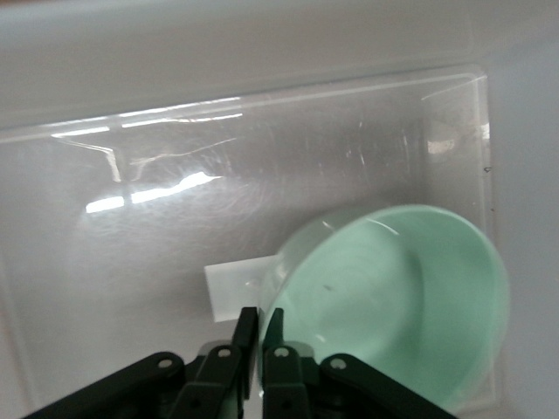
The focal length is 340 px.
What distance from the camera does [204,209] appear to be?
19.4 cm

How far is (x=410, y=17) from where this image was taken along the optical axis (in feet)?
0.593

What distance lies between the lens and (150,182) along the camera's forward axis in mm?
190

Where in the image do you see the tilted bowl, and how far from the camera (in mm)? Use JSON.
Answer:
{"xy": [410, 298], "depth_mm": 196}

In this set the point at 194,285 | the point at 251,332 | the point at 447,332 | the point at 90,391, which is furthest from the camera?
the point at 194,285

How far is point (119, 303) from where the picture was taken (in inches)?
7.84

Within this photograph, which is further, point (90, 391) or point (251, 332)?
point (251, 332)

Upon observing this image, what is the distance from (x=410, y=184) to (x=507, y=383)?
148 mm

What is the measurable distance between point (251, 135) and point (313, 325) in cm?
11.5

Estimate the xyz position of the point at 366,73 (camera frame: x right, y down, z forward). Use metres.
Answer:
(0.046, -0.076, 0.185)

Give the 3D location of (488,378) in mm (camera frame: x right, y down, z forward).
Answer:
(134, 108, 218)

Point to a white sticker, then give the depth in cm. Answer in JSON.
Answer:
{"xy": [229, 291], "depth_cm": 20.1}

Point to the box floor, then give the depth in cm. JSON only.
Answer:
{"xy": [175, 236], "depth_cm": 19.5}

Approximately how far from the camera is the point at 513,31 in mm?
181

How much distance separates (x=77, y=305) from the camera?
198 mm

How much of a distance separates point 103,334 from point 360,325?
0.504 feet

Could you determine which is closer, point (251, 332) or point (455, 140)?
point (251, 332)

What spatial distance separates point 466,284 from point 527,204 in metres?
0.059

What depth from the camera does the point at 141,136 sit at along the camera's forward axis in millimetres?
185

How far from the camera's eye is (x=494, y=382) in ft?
0.718
